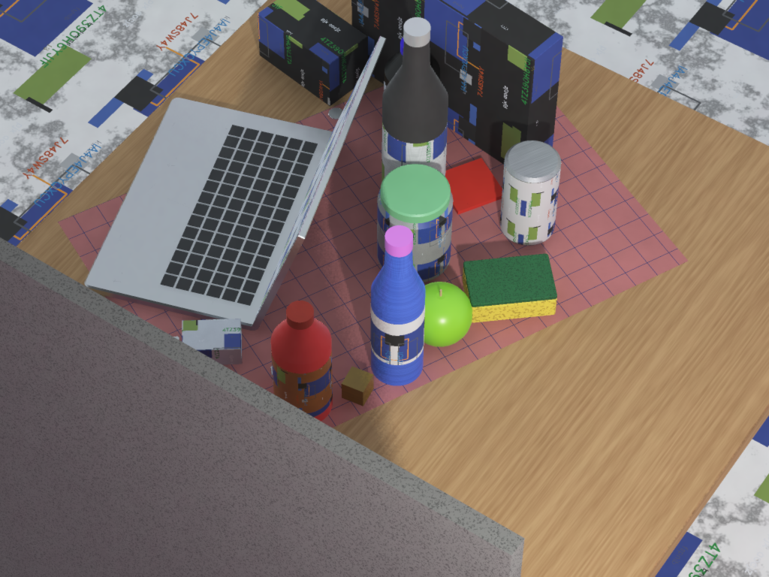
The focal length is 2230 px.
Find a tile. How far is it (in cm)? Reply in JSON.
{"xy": [472, 185], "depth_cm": 272.2}
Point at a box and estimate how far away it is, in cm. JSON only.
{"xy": [215, 339], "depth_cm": 254.6}
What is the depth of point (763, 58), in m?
3.913
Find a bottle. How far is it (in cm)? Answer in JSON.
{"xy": [414, 107], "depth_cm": 253.4}
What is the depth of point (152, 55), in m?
3.909
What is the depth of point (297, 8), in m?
2.811
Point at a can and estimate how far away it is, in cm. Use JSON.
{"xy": [529, 192], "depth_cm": 259.2}
